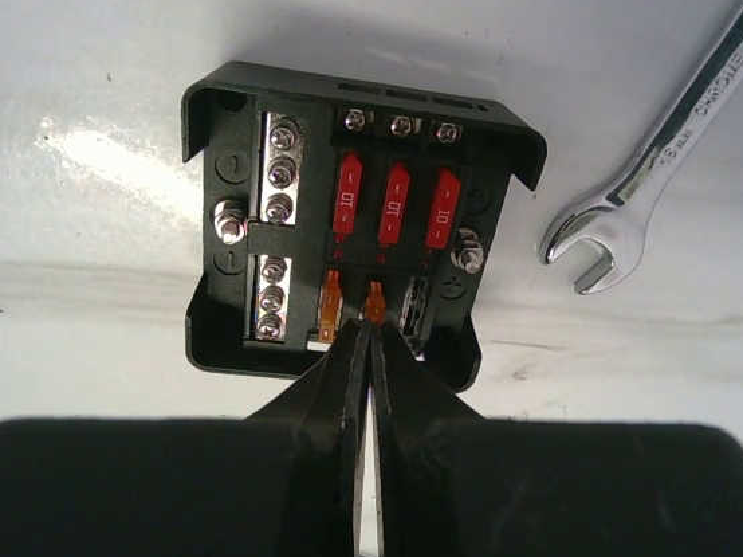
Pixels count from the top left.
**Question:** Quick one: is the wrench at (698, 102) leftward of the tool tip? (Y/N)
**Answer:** N

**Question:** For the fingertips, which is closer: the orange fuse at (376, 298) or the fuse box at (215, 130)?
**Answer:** the orange fuse

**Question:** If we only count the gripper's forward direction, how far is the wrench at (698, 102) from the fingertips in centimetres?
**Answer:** roughly 5.7 cm

